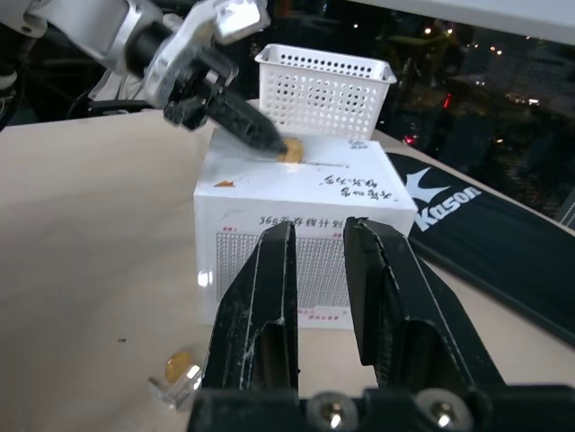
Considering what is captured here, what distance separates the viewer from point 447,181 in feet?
1.794

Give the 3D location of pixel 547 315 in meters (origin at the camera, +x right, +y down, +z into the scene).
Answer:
(0.268, 0.101, 0.354)

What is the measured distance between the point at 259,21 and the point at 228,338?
0.253m

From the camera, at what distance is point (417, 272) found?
0.069 m

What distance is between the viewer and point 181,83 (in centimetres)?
27.1

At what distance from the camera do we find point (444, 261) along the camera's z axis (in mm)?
409

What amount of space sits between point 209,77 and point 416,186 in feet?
1.197

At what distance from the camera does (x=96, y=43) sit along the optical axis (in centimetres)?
26.6

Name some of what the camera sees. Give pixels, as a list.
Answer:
- opened clear square plastic case (176, 385)

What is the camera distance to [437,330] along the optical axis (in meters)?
0.060

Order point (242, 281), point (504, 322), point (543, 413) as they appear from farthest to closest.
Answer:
point (504, 322) > point (242, 281) > point (543, 413)

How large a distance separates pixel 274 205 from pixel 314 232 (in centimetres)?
3.9

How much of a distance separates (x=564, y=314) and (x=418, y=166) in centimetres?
29.0

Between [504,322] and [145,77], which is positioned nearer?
[145,77]

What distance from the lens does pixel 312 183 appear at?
0.924 feet

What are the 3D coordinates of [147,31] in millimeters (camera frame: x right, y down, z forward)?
(-103, -142, 271)

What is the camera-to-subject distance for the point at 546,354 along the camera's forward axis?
34.9 centimetres
